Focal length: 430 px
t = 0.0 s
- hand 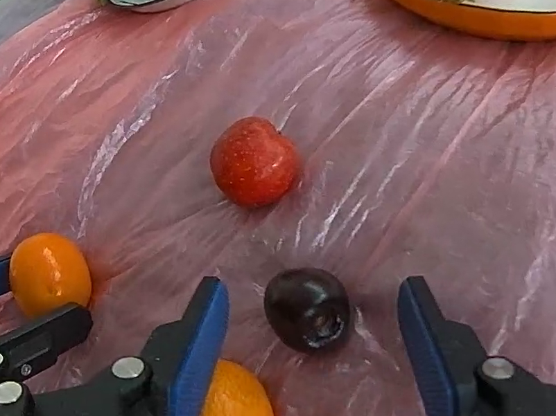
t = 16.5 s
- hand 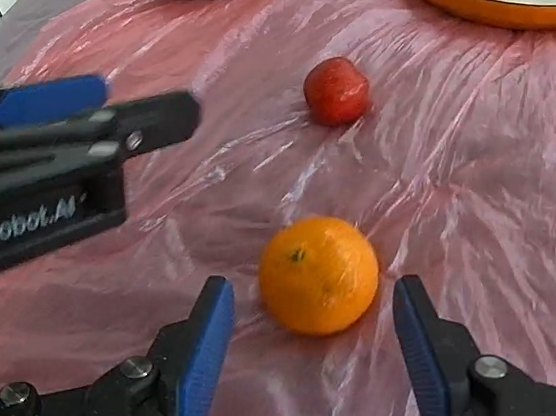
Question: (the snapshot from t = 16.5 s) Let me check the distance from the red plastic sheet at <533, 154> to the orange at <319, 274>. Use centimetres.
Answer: 11.2 cm

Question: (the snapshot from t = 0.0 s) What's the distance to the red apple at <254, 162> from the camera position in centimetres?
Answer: 15.4 cm

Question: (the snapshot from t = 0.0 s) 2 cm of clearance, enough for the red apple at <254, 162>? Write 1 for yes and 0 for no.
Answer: 0

